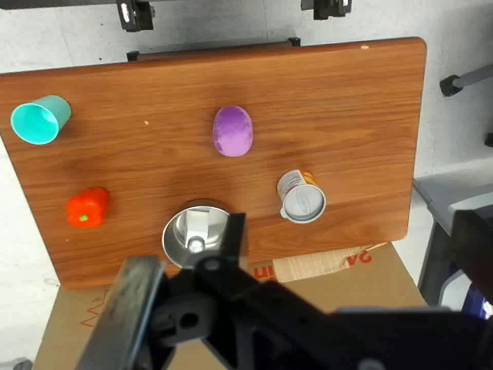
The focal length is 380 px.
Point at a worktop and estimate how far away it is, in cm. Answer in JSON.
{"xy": [355, 103], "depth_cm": 55.9}
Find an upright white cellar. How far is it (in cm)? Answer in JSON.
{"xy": [196, 225], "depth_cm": 55.4}
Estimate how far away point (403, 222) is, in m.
0.671
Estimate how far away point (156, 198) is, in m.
0.575
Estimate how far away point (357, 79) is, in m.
0.544
